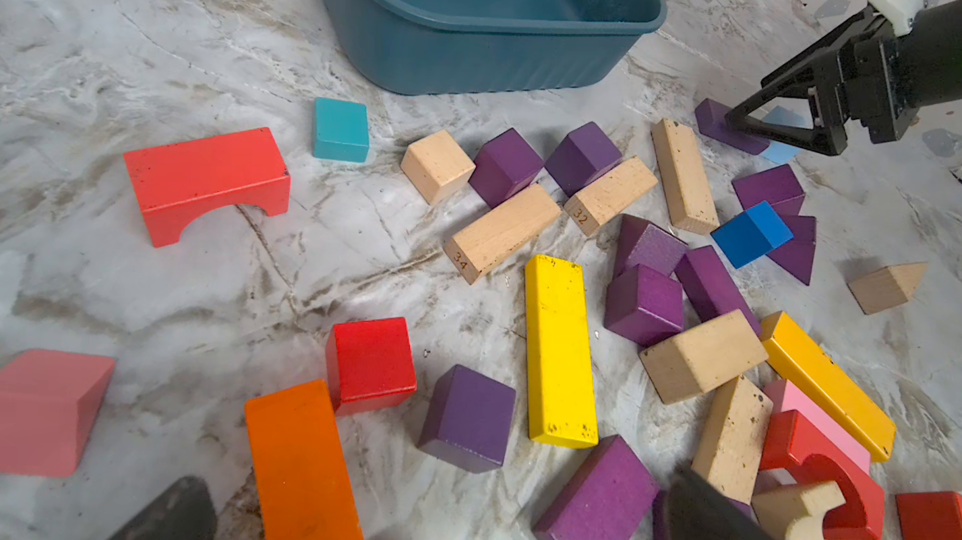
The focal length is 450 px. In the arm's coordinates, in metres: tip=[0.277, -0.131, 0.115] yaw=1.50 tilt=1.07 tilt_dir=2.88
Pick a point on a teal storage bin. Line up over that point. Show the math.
Teal storage bin: at (466, 57)
Going straight down, the gripper lands at: (357, 516)
Error right in the image ≈ 0.034 m
Error up in the image ≈ 0.214 m
Image right, in the arm's axes = (cos(yaw), sin(yaw)) = (cos(1.50), sin(1.50)) = (0.071, 0.997)
Image up, in the arm's axes = (-sin(yaw), cos(yaw)) = (-0.997, 0.071)
Move = error right × image right + error up × image up = 0.034 × (0.071, 0.997) + 0.214 × (-0.997, 0.071) = (-0.211, 0.049) m
Target = tip + move = (0.277, -0.131) + (-0.211, 0.049) = (0.066, -0.082) m
Distance to move = √((-0.211)² + 0.049²) = 0.217 m
Lined up to begin with (within 0.02 m)? 0.217 ≥ 0.02, so no
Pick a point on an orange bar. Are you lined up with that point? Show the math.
Orange bar: at (301, 483)
Going straight down, the gripper lands at: (357, 516)
Error right in the image ≈ -0.024 m
Error up in the image ≈ 0.007 m
Image right, in the arm's axes = (cos(yaw), sin(yaw)) = (cos(1.50), sin(1.50)) = (0.071, 0.997)
Image up, in the arm's axes = (-sin(yaw), cos(yaw)) = (-0.997, 0.071)
Move = error right × image right + error up × image up = -0.024 × (0.071, 0.997) + 0.007 × (-0.997, 0.071) = (-0.009, -0.023) m
Target = tip + move = (0.277, -0.131) + (-0.009, -0.023) = (0.268, -0.154) m
Distance to move = √((-0.009)² + (-0.023)²) = 0.025 m
Lined up (within 0.02 m)? 0.025 ≥ 0.02, so no
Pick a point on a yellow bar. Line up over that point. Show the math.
Yellow bar: at (559, 347)
Going straight down, the gripper lands at: (357, 516)
Error right in the image ≈ 0.089 m
Error up in the image ≈ 0.067 m
Image right, in the arm's axes = (cos(yaw), sin(yaw)) = (cos(1.50), sin(1.50)) = (0.071, 0.997)
Image up, in the arm's axes = (-sin(yaw), cos(yaw)) = (-0.997, 0.071)
Move = error right × image right + error up × image up = 0.089 × (0.071, 0.997) + 0.067 × (-0.997, 0.071) = (-0.060, 0.093) m
Target = tip + move = (0.277, -0.131) + (-0.060, 0.093) = (0.217, -0.038) m
Distance to move = √((-0.060)² + 0.093²) = 0.111 m
Lined up to begin with (within 0.02 m)? 0.111 ≥ 0.02, so no
